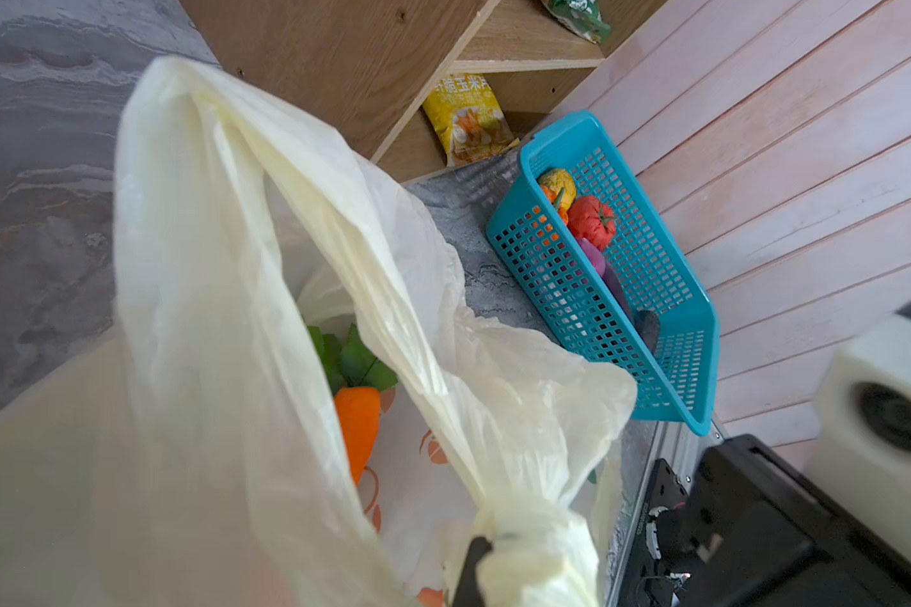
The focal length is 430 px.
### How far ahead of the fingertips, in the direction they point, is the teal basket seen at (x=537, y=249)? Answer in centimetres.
38.1 cm

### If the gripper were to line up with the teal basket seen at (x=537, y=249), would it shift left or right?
right

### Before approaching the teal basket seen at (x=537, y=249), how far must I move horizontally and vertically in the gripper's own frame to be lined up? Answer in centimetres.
5.3 cm to the right, 6.5 cm down

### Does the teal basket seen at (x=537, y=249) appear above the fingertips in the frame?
yes

